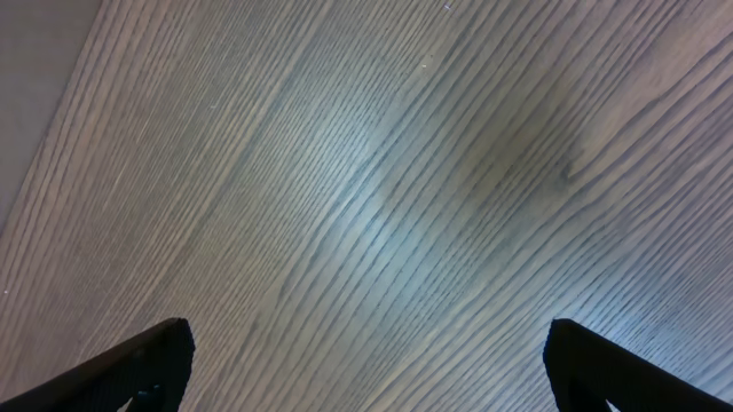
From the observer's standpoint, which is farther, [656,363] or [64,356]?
[64,356]

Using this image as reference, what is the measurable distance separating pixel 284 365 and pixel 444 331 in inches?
5.56

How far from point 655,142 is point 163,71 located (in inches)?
14.42

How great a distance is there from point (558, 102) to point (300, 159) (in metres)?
0.19

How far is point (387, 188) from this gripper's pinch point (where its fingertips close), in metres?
0.19

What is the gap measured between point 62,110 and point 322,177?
9.54 inches

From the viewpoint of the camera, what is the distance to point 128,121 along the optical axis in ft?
1.02

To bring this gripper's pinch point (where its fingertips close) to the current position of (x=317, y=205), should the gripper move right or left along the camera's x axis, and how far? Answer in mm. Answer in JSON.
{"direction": "left", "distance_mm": 35}

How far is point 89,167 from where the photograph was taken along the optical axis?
1.069 ft

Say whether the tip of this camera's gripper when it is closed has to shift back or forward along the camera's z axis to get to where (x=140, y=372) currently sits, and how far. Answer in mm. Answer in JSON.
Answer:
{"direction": "back", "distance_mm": 20}

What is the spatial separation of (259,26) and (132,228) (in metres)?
0.21

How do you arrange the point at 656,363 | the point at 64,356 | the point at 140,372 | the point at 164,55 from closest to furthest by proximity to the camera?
the point at 140,372
the point at 656,363
the point at 164,55
the point at 64,356

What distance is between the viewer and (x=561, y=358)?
87 millimetres

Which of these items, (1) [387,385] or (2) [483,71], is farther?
(1) [387,385]

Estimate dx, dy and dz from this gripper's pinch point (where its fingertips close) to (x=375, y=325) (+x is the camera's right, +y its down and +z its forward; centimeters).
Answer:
(1.0, 6.3, 20.5)

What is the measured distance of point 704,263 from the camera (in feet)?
0.81

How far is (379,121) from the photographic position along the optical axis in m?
0.27

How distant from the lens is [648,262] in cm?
25.5

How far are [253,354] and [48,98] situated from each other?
283mm

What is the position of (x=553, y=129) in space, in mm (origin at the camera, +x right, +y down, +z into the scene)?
(131, -51, 253)

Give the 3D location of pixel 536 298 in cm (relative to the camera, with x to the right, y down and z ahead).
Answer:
(12.8, 6.9, 27.2)

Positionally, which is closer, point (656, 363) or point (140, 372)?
point (140, 372)

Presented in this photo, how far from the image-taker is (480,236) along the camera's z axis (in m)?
0.27

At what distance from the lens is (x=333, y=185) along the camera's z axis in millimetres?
288

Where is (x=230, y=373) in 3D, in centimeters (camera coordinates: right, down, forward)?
(-11.9, 15.2, 33.2)

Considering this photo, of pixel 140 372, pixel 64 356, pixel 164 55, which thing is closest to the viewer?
pixel 140 372

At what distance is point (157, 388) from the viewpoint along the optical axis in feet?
0.27
